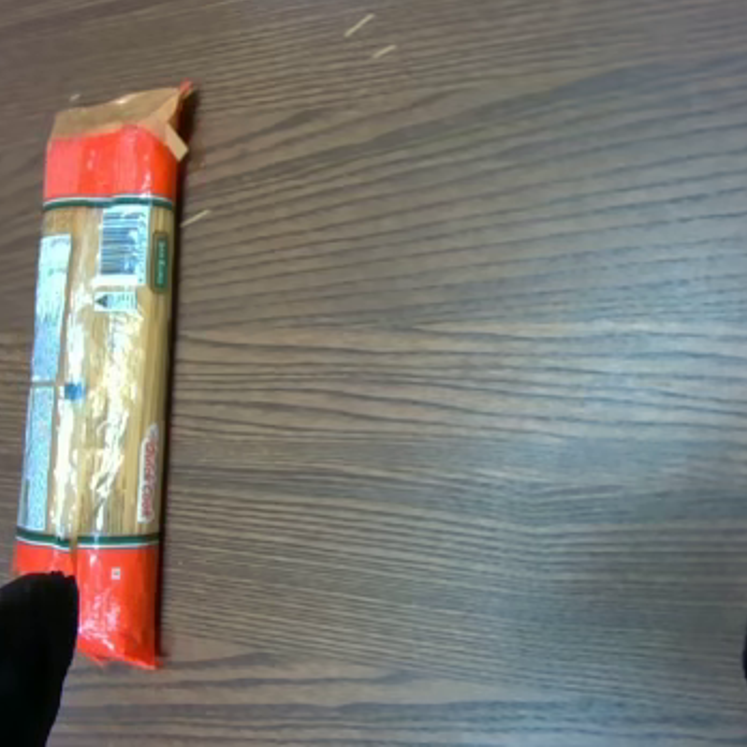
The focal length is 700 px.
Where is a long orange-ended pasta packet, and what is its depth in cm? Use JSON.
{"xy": [104, 286], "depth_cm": 36.9}
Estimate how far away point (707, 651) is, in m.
0.285
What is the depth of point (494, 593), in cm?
31.6
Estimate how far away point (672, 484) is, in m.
0.297
